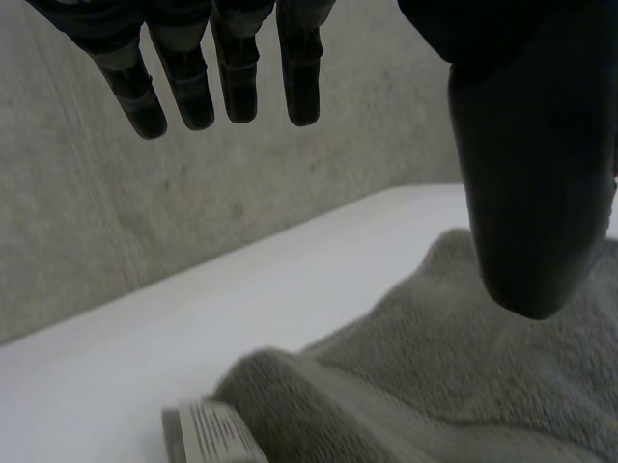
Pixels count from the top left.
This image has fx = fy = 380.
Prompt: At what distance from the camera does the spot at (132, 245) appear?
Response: 612 millimeters.

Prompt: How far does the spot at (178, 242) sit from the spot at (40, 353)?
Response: 256 millimeters.

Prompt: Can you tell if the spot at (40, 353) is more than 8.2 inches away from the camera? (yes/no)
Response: Yes.

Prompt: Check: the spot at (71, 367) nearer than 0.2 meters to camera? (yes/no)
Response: No.

